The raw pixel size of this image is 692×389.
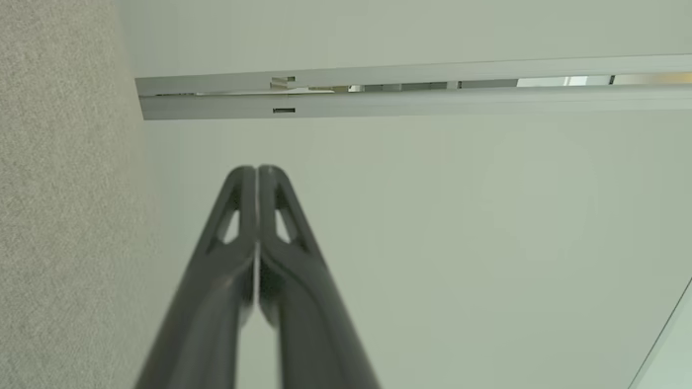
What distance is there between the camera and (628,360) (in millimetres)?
1157

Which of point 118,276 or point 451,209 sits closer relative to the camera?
point 118,276

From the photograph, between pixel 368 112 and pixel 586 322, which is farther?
pixel 586 322

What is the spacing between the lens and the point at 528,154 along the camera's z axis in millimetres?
821

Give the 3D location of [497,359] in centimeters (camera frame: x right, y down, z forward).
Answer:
(31.6, 34.7, 113.1)

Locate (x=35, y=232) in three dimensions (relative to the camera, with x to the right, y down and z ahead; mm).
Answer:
(-162, 22, 232)

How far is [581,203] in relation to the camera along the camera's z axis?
34.84 inches

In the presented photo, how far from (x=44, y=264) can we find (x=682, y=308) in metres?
1.157

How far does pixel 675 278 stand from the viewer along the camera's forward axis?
100.7 centimetres

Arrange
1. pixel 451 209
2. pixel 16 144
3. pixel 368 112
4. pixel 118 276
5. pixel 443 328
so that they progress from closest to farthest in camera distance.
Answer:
pixel 16 144 → pixel 118 276 → pixel 368 112 → pixel 451 209 → pixel 443 328

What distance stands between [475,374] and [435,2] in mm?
832

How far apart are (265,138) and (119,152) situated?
426 mm

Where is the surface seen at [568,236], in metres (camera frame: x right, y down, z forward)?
(0.379, 0.069, 0.927)

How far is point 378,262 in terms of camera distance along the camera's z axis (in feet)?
3.080

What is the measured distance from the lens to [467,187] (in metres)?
0.851

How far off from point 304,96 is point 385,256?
0.353 m

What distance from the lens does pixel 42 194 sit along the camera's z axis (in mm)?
238

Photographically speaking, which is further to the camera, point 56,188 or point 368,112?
point 368,112

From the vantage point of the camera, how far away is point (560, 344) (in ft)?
3.649

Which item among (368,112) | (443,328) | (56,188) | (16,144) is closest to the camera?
(16,144)

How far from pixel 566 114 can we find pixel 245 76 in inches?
18.87

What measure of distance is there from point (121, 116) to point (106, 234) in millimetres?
101

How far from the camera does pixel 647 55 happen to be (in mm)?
738
